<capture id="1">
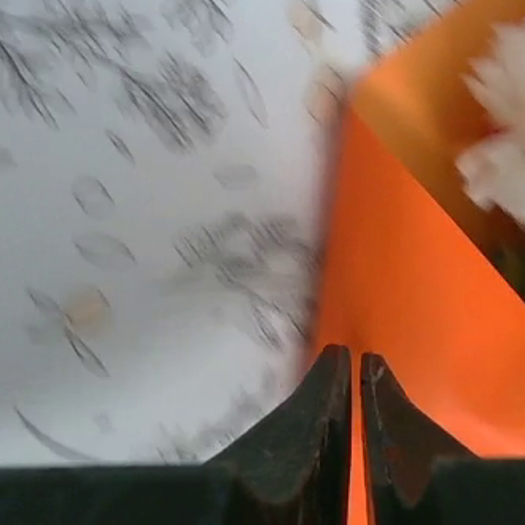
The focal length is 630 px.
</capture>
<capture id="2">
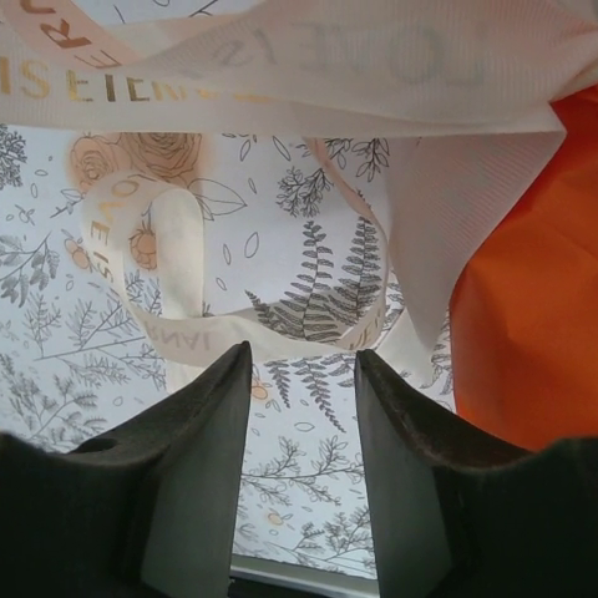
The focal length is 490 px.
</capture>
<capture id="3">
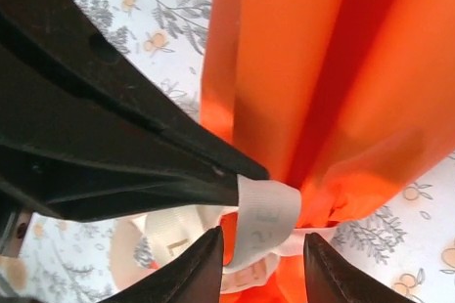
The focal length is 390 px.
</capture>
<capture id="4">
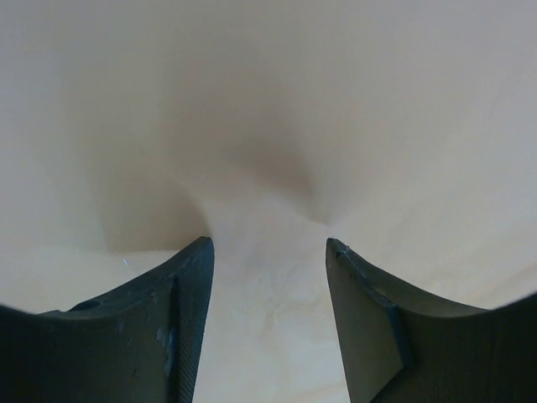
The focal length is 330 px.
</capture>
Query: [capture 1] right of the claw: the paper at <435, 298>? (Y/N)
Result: Y
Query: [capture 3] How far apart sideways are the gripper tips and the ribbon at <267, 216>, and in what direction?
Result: 0.2 cm to the right or so.
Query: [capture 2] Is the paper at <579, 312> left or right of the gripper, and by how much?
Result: Probably 5.4 cm to the right.
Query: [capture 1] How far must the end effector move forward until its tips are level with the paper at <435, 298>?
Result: About 1.9 cm, forward only.
